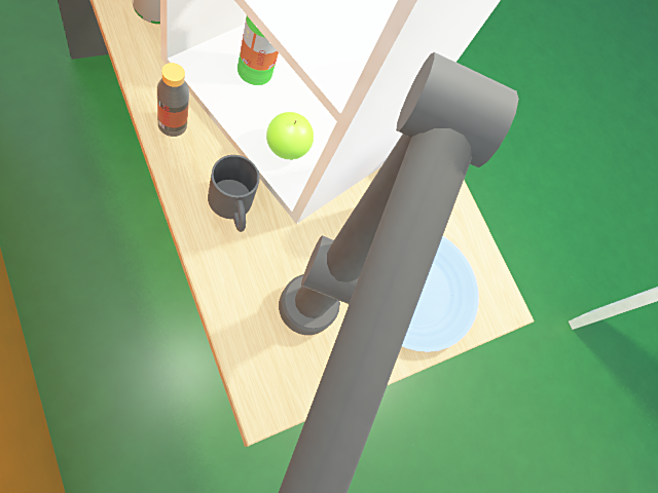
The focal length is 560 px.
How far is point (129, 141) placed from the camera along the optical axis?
179.6cm

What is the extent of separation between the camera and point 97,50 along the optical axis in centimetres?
185.3

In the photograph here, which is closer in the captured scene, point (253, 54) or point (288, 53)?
point (288, 53)

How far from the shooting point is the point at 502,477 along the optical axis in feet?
5.657

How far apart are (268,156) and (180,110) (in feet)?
0.494

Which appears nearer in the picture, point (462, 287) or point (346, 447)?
point (346, 447)

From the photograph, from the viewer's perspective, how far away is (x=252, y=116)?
0.902m

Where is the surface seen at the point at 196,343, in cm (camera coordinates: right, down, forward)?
(-38.4, 28.3, 162.7)

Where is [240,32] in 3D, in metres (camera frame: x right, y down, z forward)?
(-0.152, -0.367, 0.956)

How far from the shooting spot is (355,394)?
40.8 cm

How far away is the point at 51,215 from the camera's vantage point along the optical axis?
5.411 feet

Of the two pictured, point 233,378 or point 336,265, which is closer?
point 336,265

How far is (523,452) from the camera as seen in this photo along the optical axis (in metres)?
1.772

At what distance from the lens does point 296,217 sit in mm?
858

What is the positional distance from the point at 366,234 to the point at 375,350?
0.568ft

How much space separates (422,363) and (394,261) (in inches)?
18.76

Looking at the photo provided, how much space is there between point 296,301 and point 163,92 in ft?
1.132
